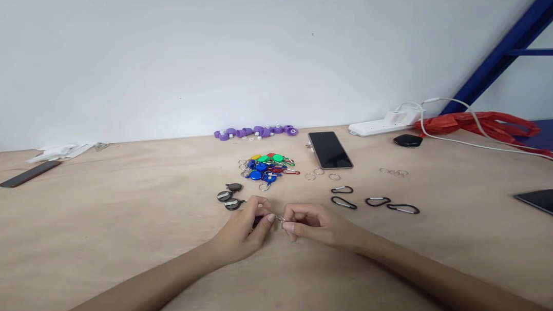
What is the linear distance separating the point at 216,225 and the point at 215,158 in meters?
0.266

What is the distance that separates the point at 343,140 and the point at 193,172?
19.47 inches

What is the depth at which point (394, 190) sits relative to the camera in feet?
1.308

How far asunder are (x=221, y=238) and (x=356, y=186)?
1.026 feet

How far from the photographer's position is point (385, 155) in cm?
49.5

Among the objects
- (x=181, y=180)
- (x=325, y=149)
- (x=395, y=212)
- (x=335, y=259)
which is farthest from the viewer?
(x=325, y=149)

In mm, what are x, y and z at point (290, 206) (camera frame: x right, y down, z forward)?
(19, 108, 270)

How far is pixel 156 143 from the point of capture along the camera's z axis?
601 millimetres

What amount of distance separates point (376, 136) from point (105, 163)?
0.949 meters

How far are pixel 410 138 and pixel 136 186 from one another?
80.7 centimetres

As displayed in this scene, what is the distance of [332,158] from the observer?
458mm

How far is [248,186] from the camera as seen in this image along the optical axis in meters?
0.391

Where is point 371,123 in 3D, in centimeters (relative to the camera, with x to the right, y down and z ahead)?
(31.2, -14.7, 60.8)

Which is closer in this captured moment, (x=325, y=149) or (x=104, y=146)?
(x=325, y=149)

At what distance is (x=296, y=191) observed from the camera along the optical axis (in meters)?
0.384

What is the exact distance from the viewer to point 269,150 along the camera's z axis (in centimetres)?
52.2

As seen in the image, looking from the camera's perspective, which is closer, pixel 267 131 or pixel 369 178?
pixel 369 178

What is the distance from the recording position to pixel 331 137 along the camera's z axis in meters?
0.512

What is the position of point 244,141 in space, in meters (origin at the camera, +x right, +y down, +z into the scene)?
(-0.122, -0.069, 0.581)

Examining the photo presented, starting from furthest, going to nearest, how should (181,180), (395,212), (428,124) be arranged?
(428,124)
(181,180)
(395,212)

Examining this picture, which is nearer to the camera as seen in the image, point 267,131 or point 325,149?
point 325,149

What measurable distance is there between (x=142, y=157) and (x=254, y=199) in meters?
0.517

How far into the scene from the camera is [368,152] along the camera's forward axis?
50.4 cm
